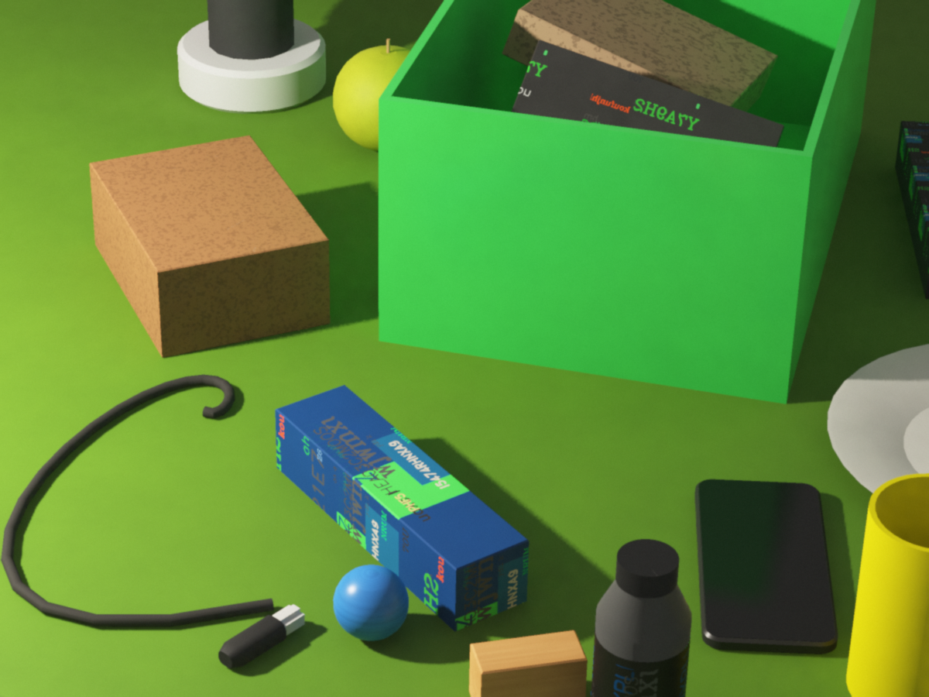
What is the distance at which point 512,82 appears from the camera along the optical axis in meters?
1.79

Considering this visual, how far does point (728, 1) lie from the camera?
1759mm

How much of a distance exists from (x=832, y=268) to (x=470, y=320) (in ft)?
0.89

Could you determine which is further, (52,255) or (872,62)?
(872,62)

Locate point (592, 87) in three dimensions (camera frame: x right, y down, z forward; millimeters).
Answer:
(80, -163, 1509)

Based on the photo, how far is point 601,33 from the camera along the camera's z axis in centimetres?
159.9

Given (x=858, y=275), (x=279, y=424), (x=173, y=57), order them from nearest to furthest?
(x=279, y=424) < (x=858, y=275) < (x=173, y=57)

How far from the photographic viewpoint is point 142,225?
1526 millimetres

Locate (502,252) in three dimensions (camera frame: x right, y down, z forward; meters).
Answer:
(0.023, -0.058, 1.477)

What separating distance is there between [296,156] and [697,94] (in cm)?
32.8

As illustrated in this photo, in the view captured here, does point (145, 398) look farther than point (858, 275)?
No

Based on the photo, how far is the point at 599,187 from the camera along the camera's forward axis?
1436 mm

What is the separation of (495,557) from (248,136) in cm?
46.5

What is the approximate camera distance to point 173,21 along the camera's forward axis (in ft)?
6.36

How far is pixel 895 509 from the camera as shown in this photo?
4.035 feet

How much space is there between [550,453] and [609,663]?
27.3 cm

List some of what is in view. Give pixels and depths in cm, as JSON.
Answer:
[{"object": "box", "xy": [648, 45], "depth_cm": 161.0}]

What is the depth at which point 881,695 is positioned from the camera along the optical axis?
122.6 centimetres
